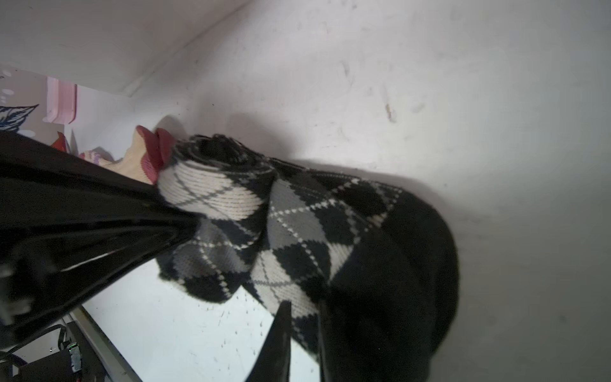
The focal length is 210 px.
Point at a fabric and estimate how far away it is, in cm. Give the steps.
Position in the image: (304, 235)
Opposite edges: (158, 182), (453, 315)
Size in pixels = √((453 − 158)² + (315 − 182)²) = 324 px
Physical size ≈ 13.2 cm
Distance from the camera = focal length × physical size / size in pixels = 210 × 13.2 / 324 = 8.6 cm
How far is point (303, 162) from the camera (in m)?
0.112
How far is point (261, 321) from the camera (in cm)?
13.2
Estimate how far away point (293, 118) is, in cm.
11.5
